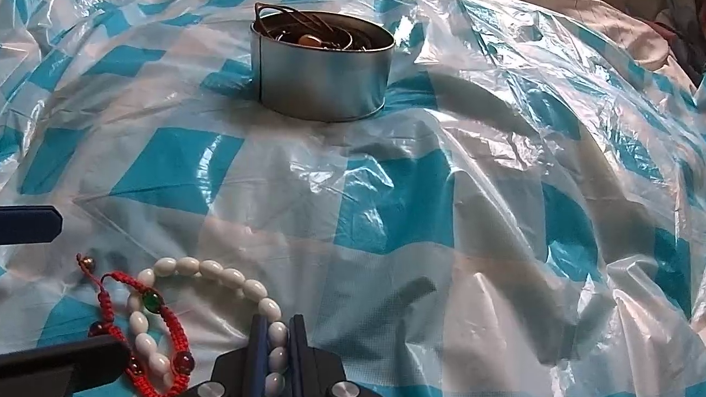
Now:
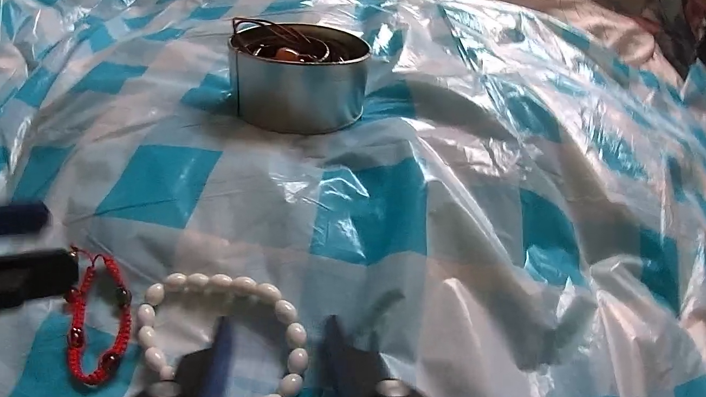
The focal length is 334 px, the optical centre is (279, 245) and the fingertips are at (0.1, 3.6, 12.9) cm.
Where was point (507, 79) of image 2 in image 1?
[528, 75]
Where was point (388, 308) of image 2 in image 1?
[416, 299]
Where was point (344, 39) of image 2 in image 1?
[367, 28]
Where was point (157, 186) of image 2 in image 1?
[177, 169]
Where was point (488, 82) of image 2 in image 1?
[509, 78]
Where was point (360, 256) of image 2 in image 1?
[384, 247]
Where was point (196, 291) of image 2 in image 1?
[209, 279]
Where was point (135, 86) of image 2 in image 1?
[153, 69]
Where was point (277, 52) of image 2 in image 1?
[300, 39]
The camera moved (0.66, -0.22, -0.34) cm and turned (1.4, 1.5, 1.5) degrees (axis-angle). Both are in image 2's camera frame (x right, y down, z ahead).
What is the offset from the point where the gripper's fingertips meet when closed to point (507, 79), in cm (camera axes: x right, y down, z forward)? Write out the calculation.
In image 1: (528, 75)
Lens distortion: too large to triangulate
Depth ≈ 19.1 cm
Right of the camera ≈ 17.9 cm
Down from the camera ≈ -13.0 cm
From the fingertips = (right, down, depth) − fingertips = (17.9, -13.0, 19.1) − (0.1, 3.6, 12.9) = (17.8, -16.6, 6.2) cm
Between the fingers? no
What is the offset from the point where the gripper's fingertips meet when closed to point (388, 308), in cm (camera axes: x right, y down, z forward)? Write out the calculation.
In image 1: (416, 299)
Lens distortion: too large to triangulate
Depth ≈ 11.9 cm
Right of the camera ≈ 4.1 cm
Down from the camera ≈ 2.3 cm
From the fingertips = (right, down, depth) − fingertips = (4.1, 2.3, 11.9) − (0.1, 3.6, 12.9) = (4.0, -1.3, -1.0) cm
Between the fingers? maybe
